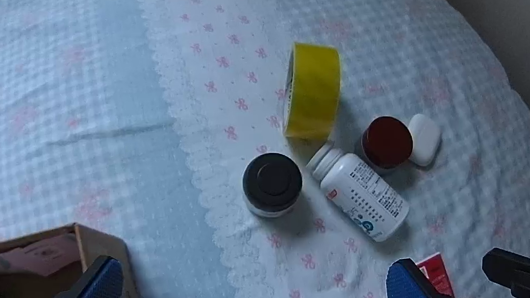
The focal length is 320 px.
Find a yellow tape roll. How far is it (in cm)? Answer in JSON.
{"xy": [313, 75], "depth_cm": 25.4}
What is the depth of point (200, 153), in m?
0.320
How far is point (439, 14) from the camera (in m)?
0.403
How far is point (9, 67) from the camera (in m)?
0.348
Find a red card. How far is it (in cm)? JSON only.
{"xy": [433, 267], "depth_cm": 25.2}
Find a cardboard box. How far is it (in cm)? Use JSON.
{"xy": [19, 290], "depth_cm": 25.8}
